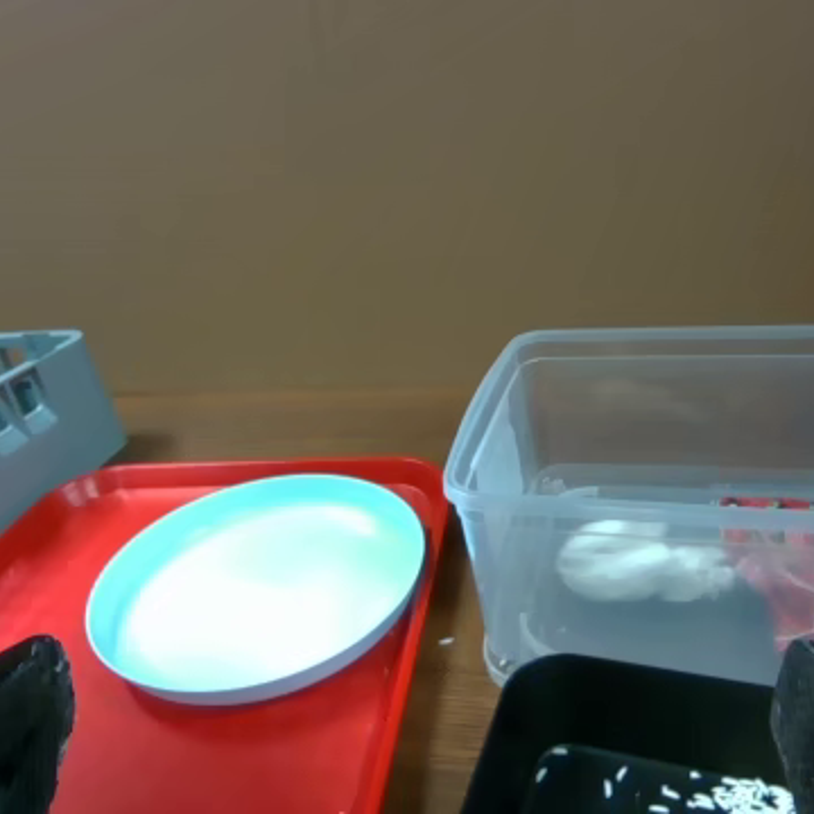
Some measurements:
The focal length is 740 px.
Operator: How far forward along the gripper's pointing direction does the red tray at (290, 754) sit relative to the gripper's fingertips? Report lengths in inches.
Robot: About 5.8 in
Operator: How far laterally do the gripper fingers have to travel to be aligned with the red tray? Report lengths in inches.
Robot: Left: 2.2 in
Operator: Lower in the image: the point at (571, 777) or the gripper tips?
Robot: The point at (571, 777)
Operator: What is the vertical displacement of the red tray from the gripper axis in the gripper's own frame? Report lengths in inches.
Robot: Down: 7.5 in
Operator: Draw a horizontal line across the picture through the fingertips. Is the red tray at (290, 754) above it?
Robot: No
